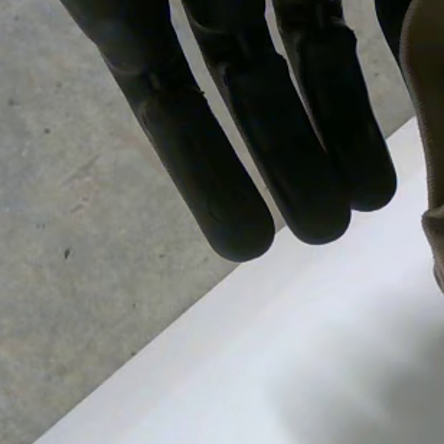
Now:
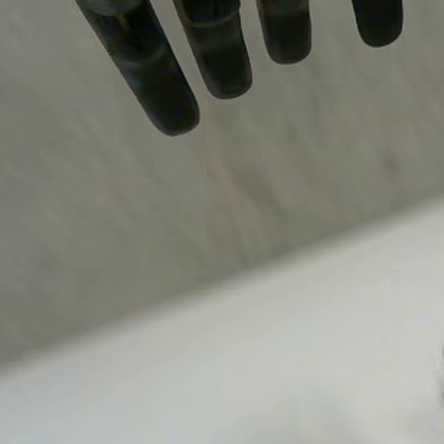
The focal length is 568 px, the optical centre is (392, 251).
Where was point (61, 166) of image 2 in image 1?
[47, 124]
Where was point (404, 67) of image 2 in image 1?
out of view
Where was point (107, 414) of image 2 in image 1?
[224, 389]
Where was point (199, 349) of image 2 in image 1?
[306, 277]
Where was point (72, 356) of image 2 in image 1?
[153, 355]
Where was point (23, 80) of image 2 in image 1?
out of view
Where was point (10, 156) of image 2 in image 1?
out of view
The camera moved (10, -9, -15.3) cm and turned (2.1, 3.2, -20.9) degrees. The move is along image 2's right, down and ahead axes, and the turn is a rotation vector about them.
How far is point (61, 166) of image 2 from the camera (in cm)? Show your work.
Same point in image 1: (47, 124)
Lens distortion: small
Without the rotation = (47, 124) rotated by (-2.1, -3.2, 20.9) degrees = (74, 19)
Shift in y = 19 − 166 = -147 px
Pixels from centre = 19 − 251 = -232 px
Depth = (focal length × move down − pixels from centre × move ahead) ÷ shift = (568 × (-9) − (-232) × (-15.3)) ÷ (-147) = (-5112 − 3549.6) ÷ (-147) = -8661.6 ÷ (-147) = 58.9 cm
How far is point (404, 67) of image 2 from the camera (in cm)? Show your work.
Same point in image 1: out of view, so can't triangulate
Depth ≈ 72.7 cm
